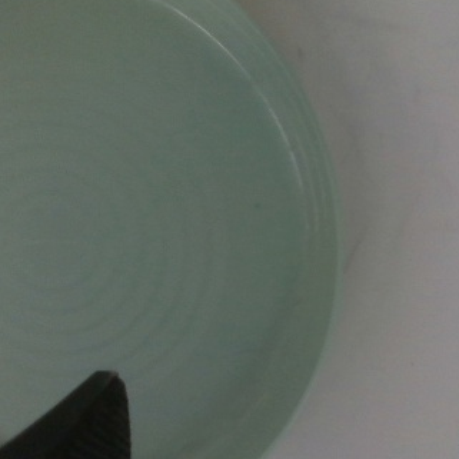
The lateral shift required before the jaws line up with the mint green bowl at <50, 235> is 7 centimetres to the left.
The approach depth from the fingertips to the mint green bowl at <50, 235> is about 9 centimetres.
